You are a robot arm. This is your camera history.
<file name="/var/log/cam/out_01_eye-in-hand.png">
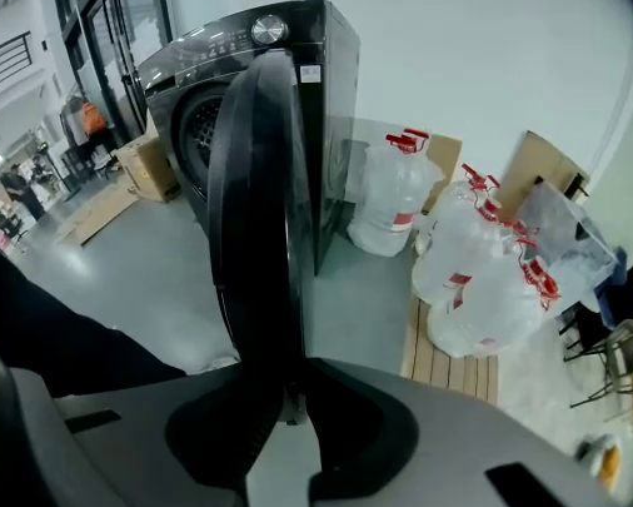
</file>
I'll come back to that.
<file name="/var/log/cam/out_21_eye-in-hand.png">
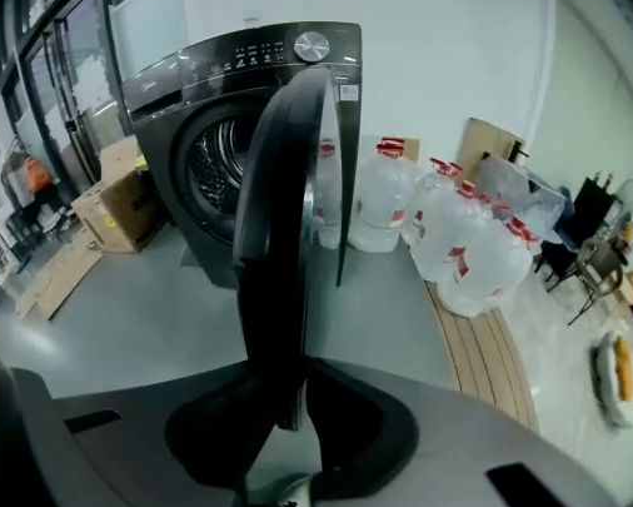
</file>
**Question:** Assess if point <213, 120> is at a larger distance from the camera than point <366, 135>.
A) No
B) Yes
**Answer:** A

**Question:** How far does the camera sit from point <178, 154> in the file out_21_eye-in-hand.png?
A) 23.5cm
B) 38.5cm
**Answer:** B

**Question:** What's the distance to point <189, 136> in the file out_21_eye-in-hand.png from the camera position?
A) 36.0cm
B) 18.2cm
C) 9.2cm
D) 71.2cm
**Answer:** A

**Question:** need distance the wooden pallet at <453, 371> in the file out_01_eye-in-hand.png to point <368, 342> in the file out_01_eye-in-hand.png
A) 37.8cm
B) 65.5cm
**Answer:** A

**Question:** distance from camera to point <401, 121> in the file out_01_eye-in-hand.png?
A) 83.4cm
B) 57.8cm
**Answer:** A

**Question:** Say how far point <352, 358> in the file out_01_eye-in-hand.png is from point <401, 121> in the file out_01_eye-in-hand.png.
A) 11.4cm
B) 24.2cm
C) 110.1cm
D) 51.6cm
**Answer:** C

